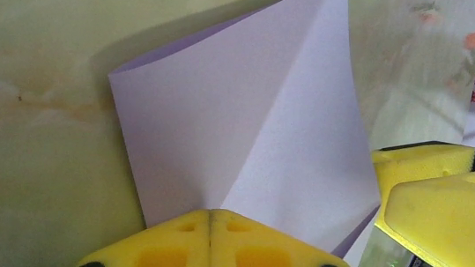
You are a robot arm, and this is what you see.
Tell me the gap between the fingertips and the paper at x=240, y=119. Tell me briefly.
Estimated at 1.0 inches.
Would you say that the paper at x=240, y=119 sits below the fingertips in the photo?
No.
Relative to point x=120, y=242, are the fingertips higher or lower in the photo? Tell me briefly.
The fingertips are higher in the photo.
